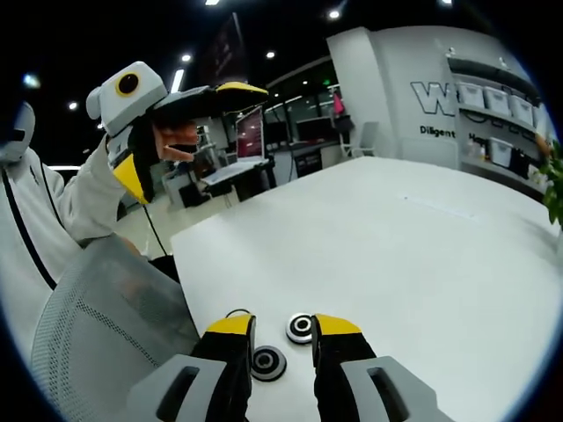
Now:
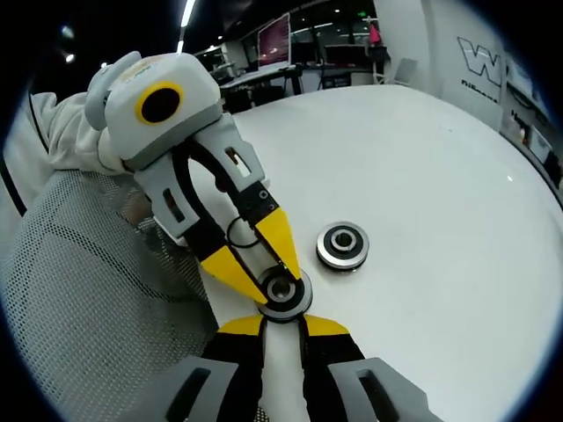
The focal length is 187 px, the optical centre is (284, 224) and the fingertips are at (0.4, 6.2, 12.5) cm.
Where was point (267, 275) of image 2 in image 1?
[255, 352]
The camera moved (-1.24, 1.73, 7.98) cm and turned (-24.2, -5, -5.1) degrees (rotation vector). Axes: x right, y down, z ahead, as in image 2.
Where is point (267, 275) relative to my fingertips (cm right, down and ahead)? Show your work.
Same point in image 1: (255, 352)
Lens distortion: too large to triangulate
Estimated depth ≈ 13.2 cm
Right of the camera = (x − centre x) × depth / focal length = (267 − 284) × 13.2 / 187 = -1.2 cm
Down from the camera = (y − centre y) × depth / focal length = (275 − 224) × 13.2 / 187 = 3.6 cm
Offset = (right, down, depth) − fingertips = (-1.2, 3.6, 13.2) − (0.4, 6.2, 12.5) = (-1.6, -2.6, 0.7) cm
Between the fingers? no
